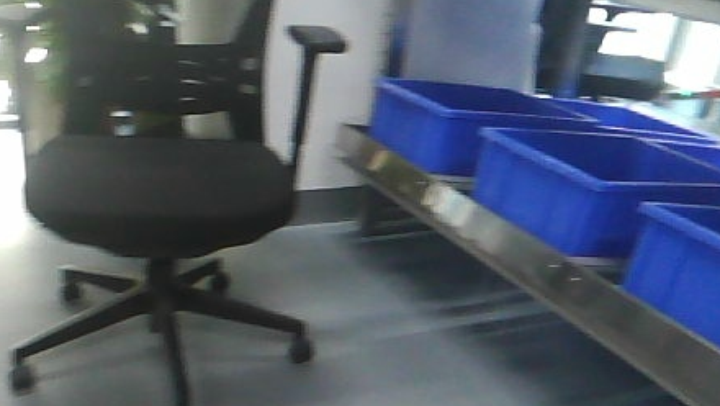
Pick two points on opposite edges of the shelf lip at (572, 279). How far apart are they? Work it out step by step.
True size ≈ 9.9 cm
Edges: (552, 308), (584, 262)
Size in pixels = √((584 - 552)² + (308 - 262)²) = 56 px
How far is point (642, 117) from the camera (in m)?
2.33
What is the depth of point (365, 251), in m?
2.31
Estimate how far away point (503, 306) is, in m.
2.06
